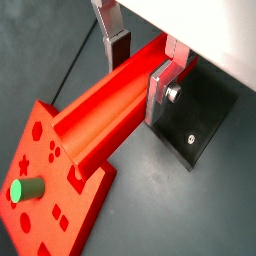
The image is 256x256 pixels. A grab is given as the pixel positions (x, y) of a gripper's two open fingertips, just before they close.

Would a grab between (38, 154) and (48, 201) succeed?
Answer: No

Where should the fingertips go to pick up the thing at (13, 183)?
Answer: [[31, 170], [31, 206]]

